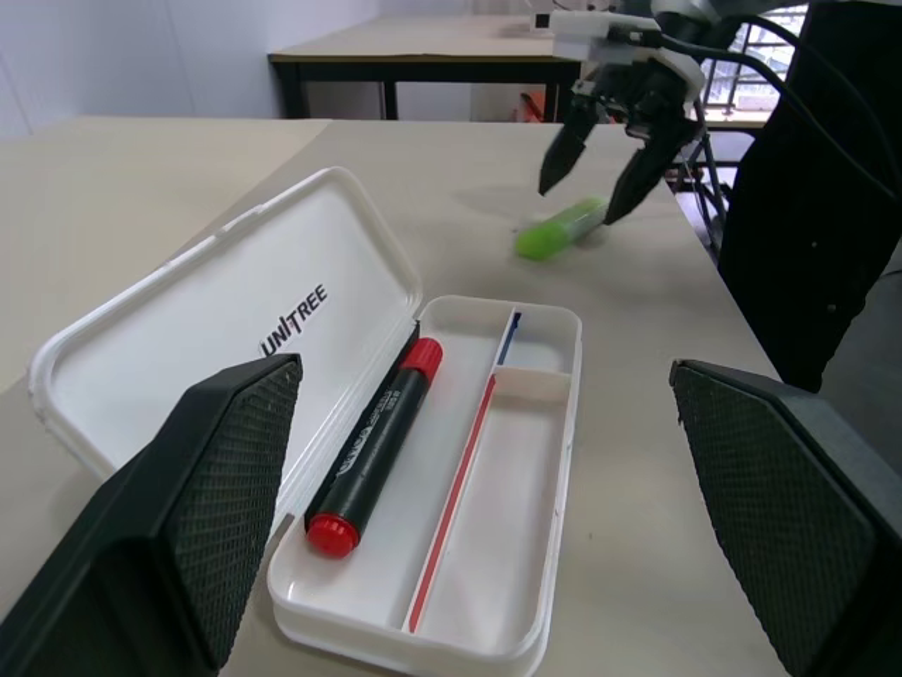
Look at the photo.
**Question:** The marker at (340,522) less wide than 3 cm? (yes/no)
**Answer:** yes

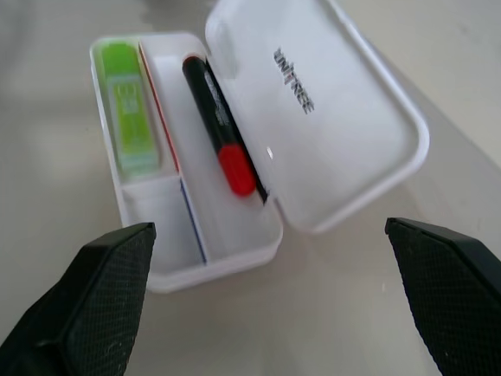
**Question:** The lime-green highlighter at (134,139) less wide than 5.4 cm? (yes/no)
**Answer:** yes

